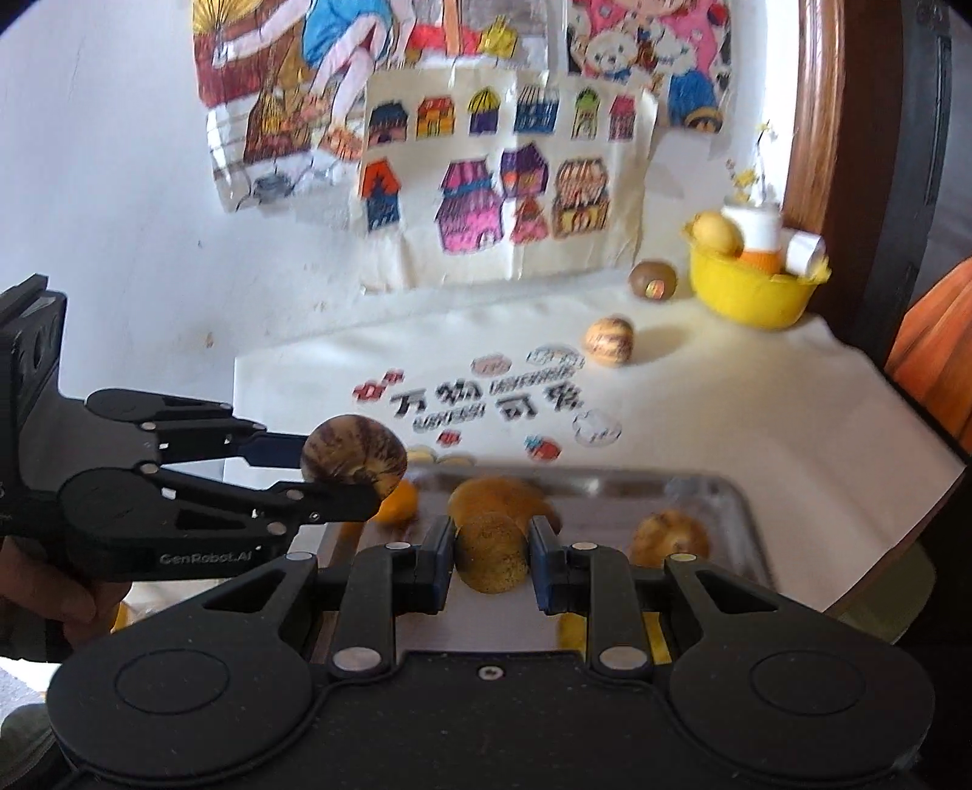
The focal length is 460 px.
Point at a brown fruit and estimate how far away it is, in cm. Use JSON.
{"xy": [491, 544], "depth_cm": 12.7}
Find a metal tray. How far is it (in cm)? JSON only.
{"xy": [602, 505], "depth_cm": 32.6}
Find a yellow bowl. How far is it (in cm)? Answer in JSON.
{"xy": [744, 295], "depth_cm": 47.3}
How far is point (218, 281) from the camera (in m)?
0.436
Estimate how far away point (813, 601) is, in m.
0.243
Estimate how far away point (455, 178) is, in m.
0.451
